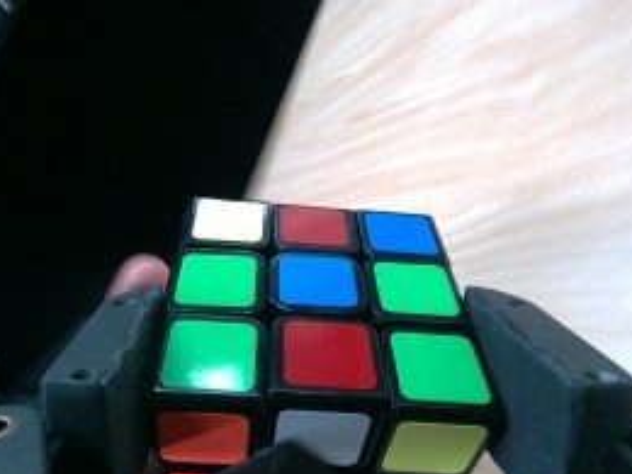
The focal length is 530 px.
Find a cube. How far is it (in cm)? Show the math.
Position in the image: (322, 356)
Edges: (158, 363), (495, 396)
Size in the image = sqrt((495 - 158)^2 + (396 - 363)^2) = 339 px
Real size: about 5.3 cm
Depth = focal length * real size / size in the image = 530 * 5.3 / 339 = 8.3 cm
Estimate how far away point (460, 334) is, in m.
0.09
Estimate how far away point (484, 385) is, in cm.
8.5
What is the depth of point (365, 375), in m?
0.08
